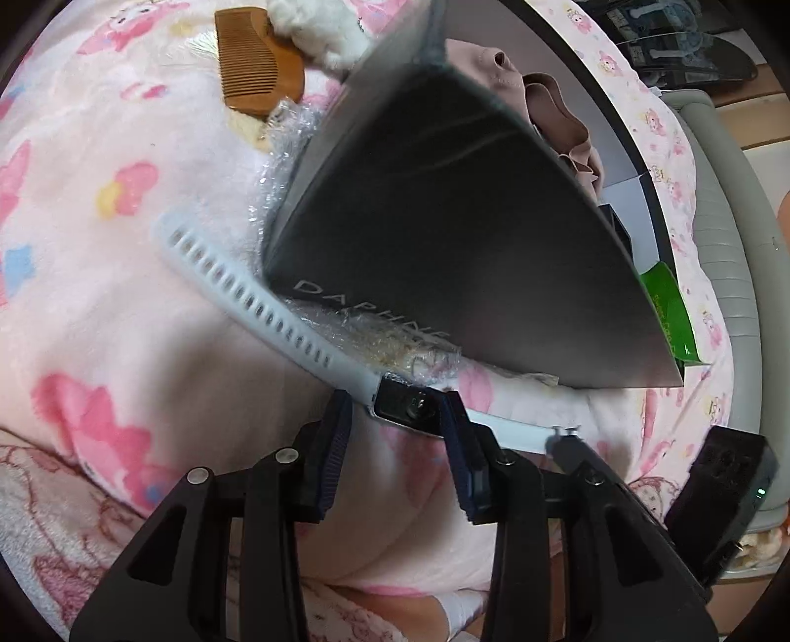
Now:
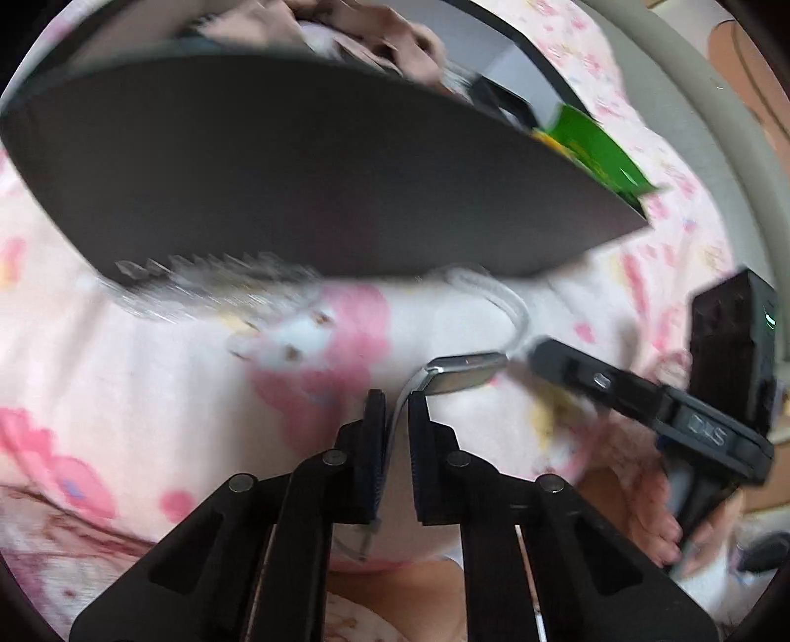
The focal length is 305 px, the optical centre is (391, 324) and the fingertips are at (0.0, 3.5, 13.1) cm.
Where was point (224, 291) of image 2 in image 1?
[382, 340]
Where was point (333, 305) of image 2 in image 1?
[457, 378]
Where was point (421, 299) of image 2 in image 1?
[512, 390]
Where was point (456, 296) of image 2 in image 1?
[532, 393]
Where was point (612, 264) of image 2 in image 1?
[639, 396]
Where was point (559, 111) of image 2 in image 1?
[654, 265]
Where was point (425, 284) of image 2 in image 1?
[517, 379]
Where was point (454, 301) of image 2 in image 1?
[530, 397]
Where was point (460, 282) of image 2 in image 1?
[537, 383]
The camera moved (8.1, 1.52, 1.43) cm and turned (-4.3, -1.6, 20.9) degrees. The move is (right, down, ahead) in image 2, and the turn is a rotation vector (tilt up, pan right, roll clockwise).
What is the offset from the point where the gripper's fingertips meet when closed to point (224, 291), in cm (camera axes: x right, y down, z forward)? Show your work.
Match in image 1: (382, 340)
Lens distortion: too large to triangulate
Estimated depth: about 11.9 cm
Right of the camera: about -7.4 cm
Down from the camera: about -1.4 cm
Offset = (right, down, depth) - fingertips = (-7.4, -1.4, 11.9) - (0.0, 3.5, 13.1) = (-7.4, -4.9, -1.2) cm
If I closed now, would that point be between the fingertips? no
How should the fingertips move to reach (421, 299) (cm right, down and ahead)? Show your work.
Match in image 1: (512, 390)
Lens distortion: too large to triangulate
Estimated depth: about 16.5 cm
Right of the camera = (x - centre x) * depth / focal length = (421 - 391) * 16.5 / 305 = 1.6 cm
Down from the camera = (y - centre y) * depth / focal length = (299 - 324) * 16.5 / 305 = -1.4 cm
Offset = (right, down, depth) - fingertips = (1.6, -1.4, 16.5) - (0.0, 3.5, 13.1) = (1.6, -4.9, 3.4) cm
If I closed now, would that point be between the fingertips? no
